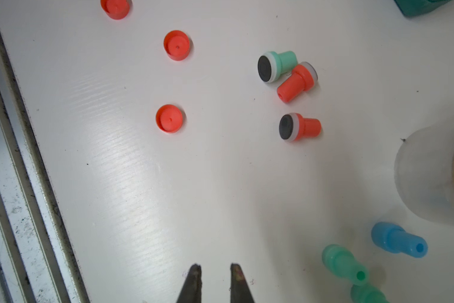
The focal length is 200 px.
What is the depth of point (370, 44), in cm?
22.1
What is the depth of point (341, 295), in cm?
21.0
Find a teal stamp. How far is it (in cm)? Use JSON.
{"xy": [277, 65], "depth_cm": 19.3}
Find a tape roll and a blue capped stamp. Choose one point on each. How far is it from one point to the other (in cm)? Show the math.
Tape roll: at (432, 172), depth ≈ 18.0 cm
Blue capped stamp: at (397, 240), depth ≈ 18.6 cm
Gap across the image ≈ 6.4 cm
Depth gap = 18.6 − 18.0 = 0.6 cm
Straight-line distance = √(gap across the image² + depth gap²) = √(6.4² + 0.6²) = 6.4 cm
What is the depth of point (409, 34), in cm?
22.4
